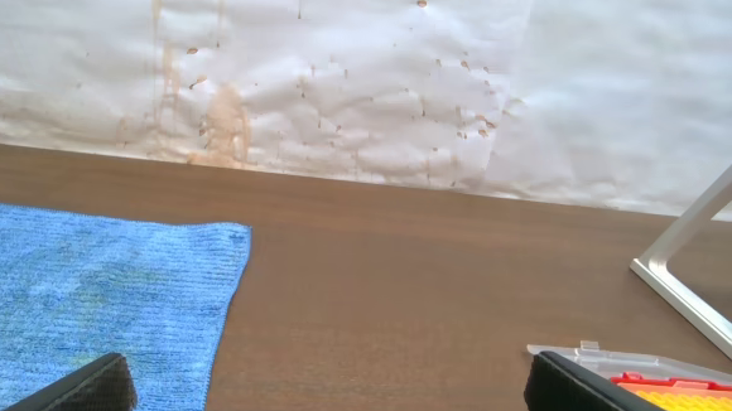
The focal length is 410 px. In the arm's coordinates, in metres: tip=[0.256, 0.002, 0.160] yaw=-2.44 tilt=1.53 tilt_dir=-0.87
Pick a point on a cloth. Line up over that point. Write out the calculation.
Cloth: at (59, 288)
Where the gripper would land: below the picture
Offset right in the picture ≈ -0.215 m
Offset up in the picture ≈ 0.195 m
Picture right, in the arm's axes = (cos(yaw), sin(yaw)) = (cos(-2.44), sin(-2.44)) = (-0.764, -0.645)
Picture up, in the arm's axes = (-sin(yaw), cos(yaw)) = (0.645, -0.764)
Move = offset right * picture right + offset up * picture up = -0.215 * (-0.764, -0.645) + 0.195 * (0.645, -0.764) = (0.290, -0.010) m
New position = tip + move = (0.256, 0.002) + (0.290, -0.010) = (0.546, -0.008) m
Distance to move = sqrt(0.290^2 + (-0.010)^2) = 0.290 m
Already lined up (within 0.02 m)? 0.290 >= 0.02, so no
